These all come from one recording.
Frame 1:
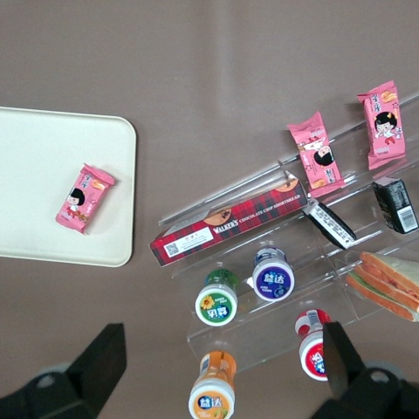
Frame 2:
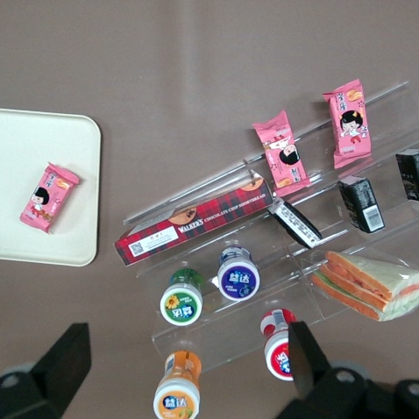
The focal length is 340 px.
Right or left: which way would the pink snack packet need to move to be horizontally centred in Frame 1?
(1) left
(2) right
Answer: 2
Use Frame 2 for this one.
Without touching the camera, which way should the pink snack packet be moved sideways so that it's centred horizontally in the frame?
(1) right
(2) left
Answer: 1
